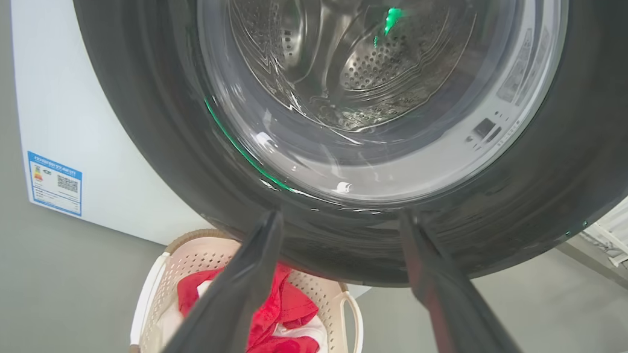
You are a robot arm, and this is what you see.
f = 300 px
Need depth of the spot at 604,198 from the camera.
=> Roughly 8.7 inches from the viewpoint.
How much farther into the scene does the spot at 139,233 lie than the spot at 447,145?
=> About 5.4 inches further away.
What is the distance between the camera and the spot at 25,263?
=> It's roughly 16.8 inches from the lens.
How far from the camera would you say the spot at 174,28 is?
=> I'd say 10.8 inches.
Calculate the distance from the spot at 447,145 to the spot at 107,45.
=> Somewhere around 15.0 inches.
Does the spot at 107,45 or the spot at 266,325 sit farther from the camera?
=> The spot at 266,325 is the farther one.
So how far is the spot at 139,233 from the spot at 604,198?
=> Looks like 23.8 inches.
